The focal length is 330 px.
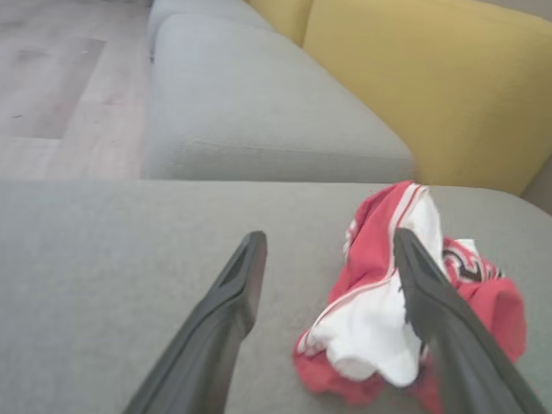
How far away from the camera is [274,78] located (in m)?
0.856

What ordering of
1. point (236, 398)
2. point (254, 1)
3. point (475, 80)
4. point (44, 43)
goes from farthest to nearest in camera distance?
1. point (254, 1)
2. point (44, 43)
3. point (475, 80)
4. point (236, 398)

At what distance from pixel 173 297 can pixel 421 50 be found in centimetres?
85.1

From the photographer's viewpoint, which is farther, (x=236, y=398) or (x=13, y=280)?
(x=13, y=280)

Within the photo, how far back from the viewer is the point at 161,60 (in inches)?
38.43

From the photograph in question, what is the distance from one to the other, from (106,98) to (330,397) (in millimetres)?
1516

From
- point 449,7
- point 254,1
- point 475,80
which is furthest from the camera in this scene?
point 254,1

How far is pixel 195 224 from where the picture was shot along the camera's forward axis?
1.125 ft

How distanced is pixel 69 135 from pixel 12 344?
110.1 centimetres

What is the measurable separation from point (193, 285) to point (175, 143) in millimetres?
380

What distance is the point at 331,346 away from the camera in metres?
0.177

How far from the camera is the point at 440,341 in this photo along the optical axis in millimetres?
67

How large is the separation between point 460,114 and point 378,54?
0.406m

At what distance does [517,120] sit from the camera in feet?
2.057

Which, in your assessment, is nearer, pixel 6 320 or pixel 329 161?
pixel 6 320

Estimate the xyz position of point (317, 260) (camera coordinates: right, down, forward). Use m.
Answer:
(0.041, 0.053, 0.324)

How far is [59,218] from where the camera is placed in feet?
1.060

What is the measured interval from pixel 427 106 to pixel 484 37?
18.9 cm

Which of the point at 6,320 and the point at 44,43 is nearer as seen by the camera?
the point at 6,320

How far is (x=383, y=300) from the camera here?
186 millimetres

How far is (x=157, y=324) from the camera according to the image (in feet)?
0.802

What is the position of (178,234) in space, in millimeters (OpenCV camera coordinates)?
(-90, 26, 327)

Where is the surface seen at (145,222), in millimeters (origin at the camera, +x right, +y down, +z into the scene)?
(-124, 15, 336)
